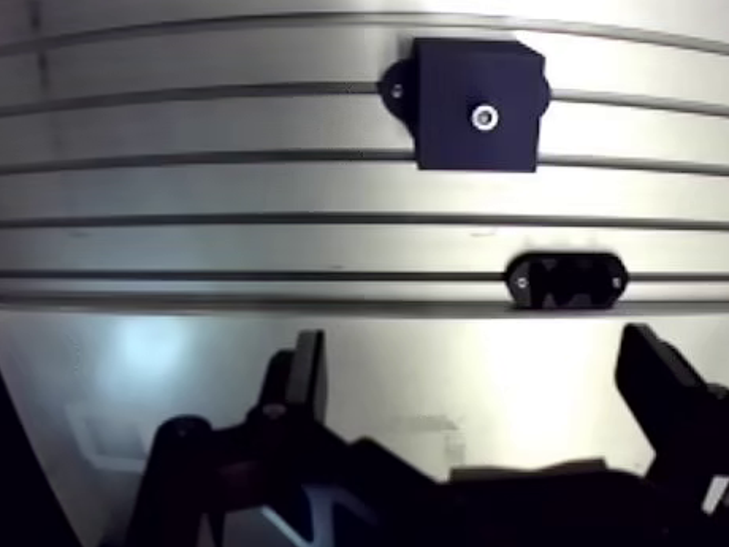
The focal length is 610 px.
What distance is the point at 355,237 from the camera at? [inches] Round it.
Around 18 in.
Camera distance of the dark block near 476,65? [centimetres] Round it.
Around 33 cm.
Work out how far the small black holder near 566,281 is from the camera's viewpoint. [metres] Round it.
Around 0.46 m.
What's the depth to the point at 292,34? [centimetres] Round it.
Around 39 cm.
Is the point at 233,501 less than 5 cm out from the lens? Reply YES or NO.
NO.
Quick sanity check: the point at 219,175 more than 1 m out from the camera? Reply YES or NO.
NO.
